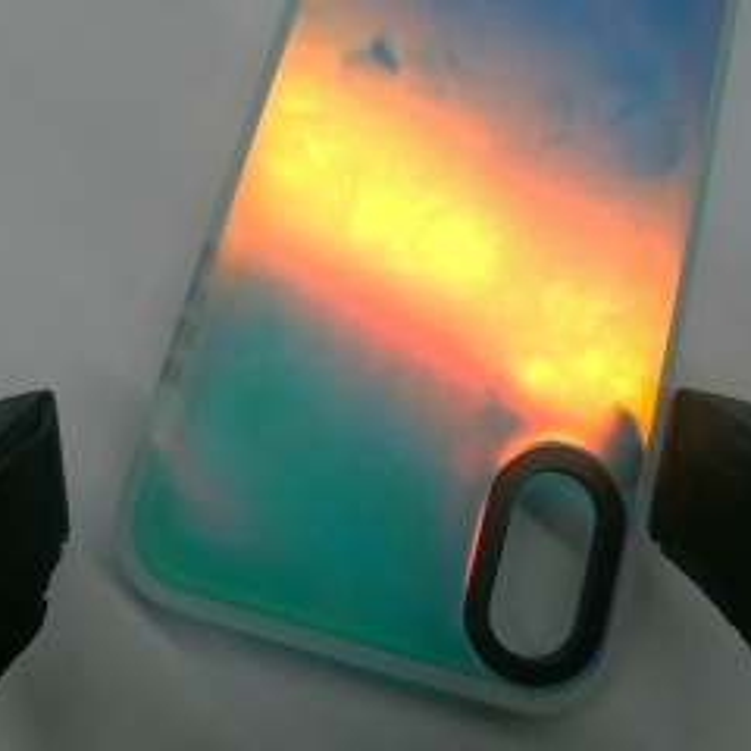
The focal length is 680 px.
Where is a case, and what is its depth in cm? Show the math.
Location: (411, 383)
Edges: (203, 253), (662, 365)
Size in pixels = √((662 − 203)² + (365 − 253)²) = 472 px
Actual size ≈ 7.8 cm
Depth = focal length × actual size / size in pixels = 680 × 7.8 / 472 = 11.2 cm
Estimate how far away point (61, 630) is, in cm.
10.5
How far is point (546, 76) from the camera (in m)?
0.121
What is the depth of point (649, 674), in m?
0.098
